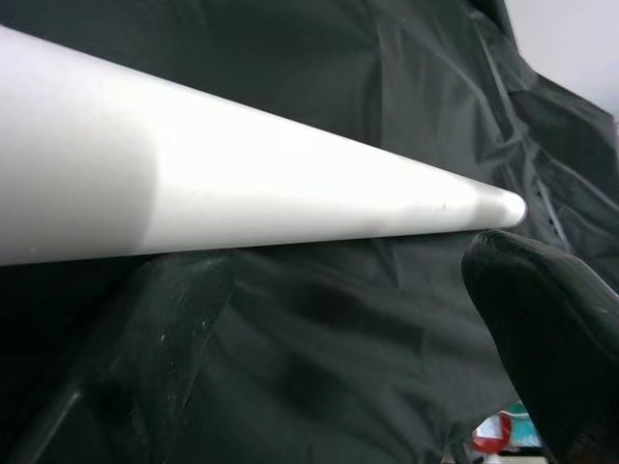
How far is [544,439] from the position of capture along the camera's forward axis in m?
0.07

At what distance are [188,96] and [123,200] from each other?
0.098ft

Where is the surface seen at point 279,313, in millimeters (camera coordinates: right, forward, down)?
(-10, 116, 24)

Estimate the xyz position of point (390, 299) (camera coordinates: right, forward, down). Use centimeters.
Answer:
(2.8, 14.4, 2.5)

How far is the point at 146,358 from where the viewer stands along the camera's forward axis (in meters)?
0.06

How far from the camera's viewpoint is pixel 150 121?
0.07 meters

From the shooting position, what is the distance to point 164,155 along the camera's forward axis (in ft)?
0.24

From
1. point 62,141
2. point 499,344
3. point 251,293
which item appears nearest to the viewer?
point 62,141

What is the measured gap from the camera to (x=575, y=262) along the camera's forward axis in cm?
6.9

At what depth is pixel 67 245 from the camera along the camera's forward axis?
69mm

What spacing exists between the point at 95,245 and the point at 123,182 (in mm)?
14

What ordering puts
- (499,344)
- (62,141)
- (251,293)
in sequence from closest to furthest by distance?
1. (62,141)
2. (499,344)
3. (251,293)

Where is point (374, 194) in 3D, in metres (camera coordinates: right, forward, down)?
(0.019, 0.122, -0.011)

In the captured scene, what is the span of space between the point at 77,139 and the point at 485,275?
8.4 cm

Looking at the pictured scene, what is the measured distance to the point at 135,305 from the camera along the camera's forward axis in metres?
0.06

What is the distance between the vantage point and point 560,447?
65 millimetres

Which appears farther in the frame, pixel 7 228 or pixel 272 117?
pixel 272 117

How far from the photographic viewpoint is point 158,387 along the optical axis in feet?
0.21

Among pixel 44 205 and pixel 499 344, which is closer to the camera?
pixel 44 205

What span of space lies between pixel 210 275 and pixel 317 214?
40mm

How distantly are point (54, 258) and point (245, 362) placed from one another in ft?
0.17

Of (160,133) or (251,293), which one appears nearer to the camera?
(160,133)
